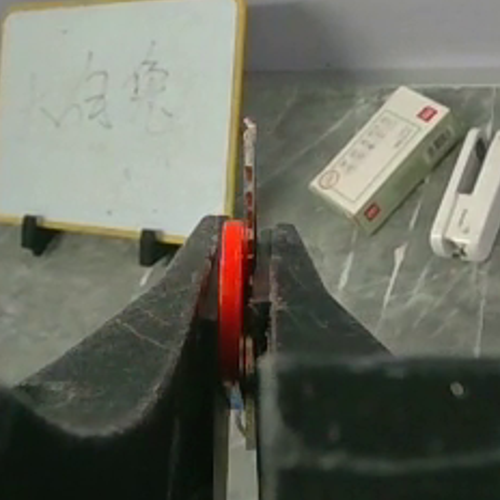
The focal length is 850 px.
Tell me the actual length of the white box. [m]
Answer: 0.112 metres
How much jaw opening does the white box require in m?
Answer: 0.060 metres
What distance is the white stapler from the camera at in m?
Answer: 0.602 metres
